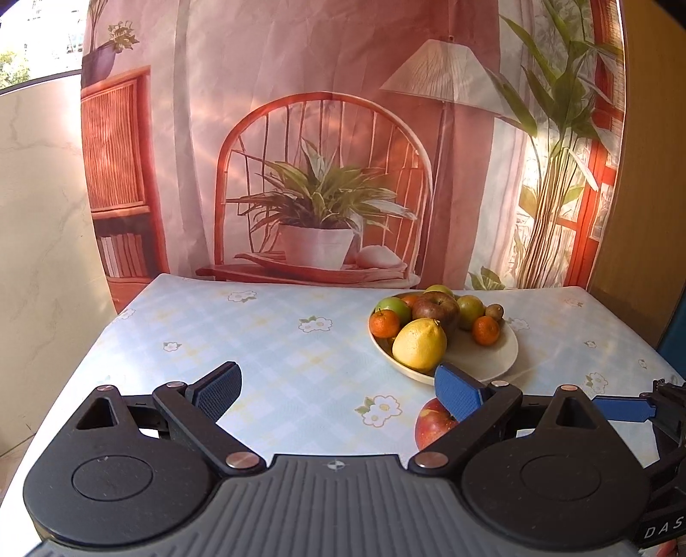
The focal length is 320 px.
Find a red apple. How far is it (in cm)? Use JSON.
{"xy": [434, 420], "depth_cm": 22.7}
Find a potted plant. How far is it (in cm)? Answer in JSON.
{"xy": [320, 205], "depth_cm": 57.2}
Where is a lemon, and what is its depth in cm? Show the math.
Position in the image: (420, 345)
Endpoints: (408, 367), (434, 320)
Size in the image = sqrt((434 - 408)**2 + (367 - 320)**2) = 54 px
Actual size ~ 5.5 cm
Depth = focal length * actual size / size in the image = 320 * 5.5 / 54 = 32.6 cm
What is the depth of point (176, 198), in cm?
55.5
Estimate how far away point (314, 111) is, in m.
0.486
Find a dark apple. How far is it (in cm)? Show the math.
Position in the image: (434, 304)
Endpoints: (416, 300), (458, 320)
Size in the image = sqrt((458 - 416)**2 + (320 - 300)**2) = 47 px
Actual size ~ 5.7 cm
Depth = focal length * actual size / size in the image = 320 * 5.7 / 47 = 38.8 cm
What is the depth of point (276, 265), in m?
0.635
